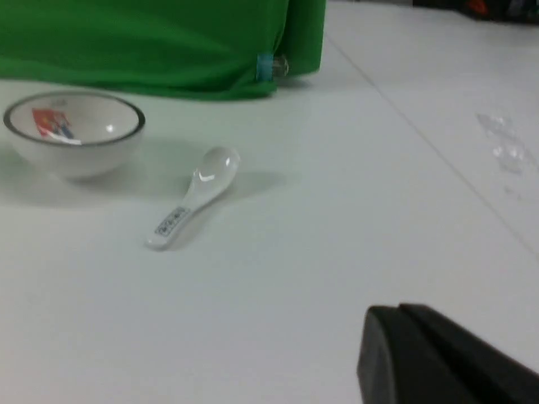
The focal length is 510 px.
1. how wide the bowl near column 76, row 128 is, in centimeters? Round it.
10cm
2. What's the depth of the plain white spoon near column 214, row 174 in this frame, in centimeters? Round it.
43cm
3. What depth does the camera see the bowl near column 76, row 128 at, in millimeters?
452mm
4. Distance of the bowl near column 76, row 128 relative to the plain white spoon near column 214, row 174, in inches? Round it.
5in
